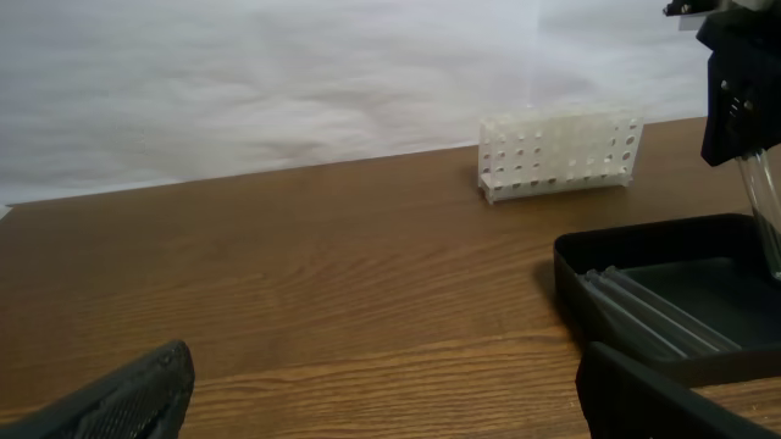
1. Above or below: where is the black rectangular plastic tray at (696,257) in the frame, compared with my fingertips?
Above.
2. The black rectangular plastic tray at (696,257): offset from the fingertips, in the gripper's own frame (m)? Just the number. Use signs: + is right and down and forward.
+0.275, +0.112, +0.237
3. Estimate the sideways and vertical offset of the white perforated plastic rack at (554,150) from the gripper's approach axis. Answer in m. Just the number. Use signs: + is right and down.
+0.186, +0.054
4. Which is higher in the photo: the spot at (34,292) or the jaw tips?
The spot at (34,292).
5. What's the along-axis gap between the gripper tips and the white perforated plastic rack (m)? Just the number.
0.374
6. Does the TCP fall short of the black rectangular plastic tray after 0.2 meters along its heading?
Yes.
